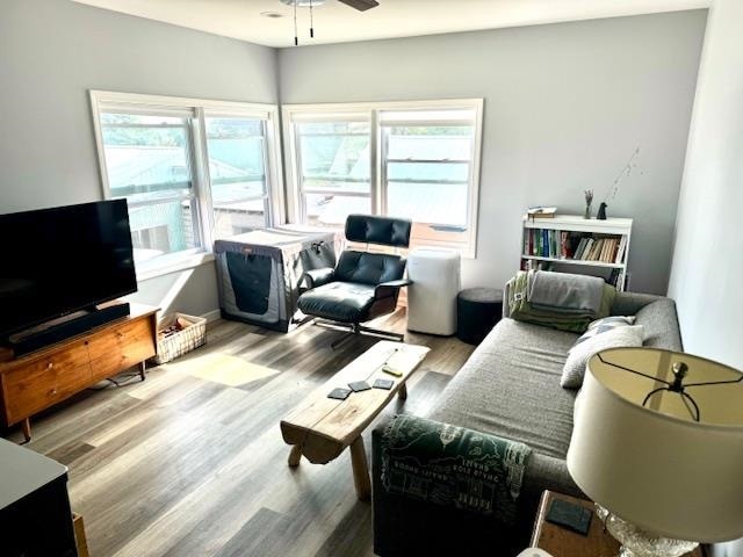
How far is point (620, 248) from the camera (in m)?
3.691
